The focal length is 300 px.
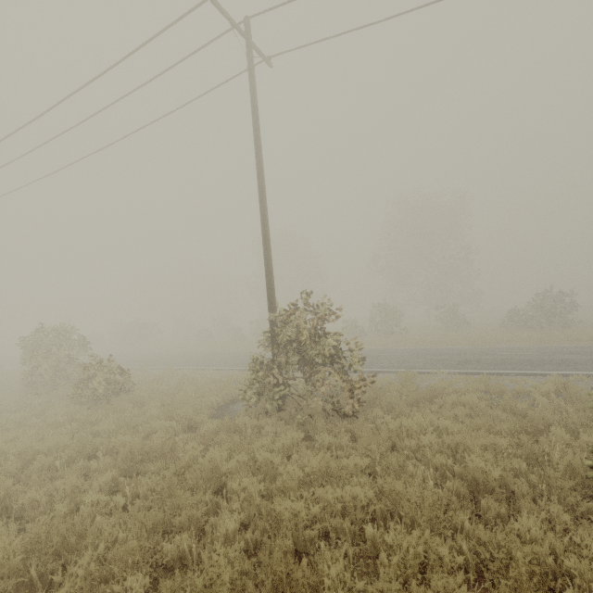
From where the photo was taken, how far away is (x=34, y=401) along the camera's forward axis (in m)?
11.9

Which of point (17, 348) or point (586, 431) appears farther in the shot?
point (17, 348)

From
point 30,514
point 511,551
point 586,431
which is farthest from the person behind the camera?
point 586,431

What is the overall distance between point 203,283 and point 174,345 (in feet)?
112

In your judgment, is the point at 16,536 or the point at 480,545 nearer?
the point at 480,545

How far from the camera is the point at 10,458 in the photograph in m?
6.75

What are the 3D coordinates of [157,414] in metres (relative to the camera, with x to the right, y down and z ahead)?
(-4.23, 3.59, 9.00)

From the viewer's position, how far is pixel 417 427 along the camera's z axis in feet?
22.8

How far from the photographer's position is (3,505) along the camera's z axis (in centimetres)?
530

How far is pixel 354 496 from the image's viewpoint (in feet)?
14.6

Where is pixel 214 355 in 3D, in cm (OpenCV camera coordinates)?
(-624, 448, 2256)

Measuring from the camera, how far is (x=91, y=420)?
9.12 metres

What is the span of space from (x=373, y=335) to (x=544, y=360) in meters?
19.0

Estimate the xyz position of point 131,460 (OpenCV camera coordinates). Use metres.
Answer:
(-3.73, 3.69, 6.69)

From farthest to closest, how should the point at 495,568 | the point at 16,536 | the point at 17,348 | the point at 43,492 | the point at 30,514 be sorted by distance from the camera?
the point at 17,348
the point at 43,492
the point at 30,514
the point at 16,536
the point at 495,568

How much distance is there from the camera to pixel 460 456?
5.74 meters

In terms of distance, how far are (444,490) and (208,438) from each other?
16.6 ft

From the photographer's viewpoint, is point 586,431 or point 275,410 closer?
point 586,431

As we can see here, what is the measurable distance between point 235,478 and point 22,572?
285 centimetres

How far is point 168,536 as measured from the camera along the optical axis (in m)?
4.58

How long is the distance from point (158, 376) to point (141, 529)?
448 inches
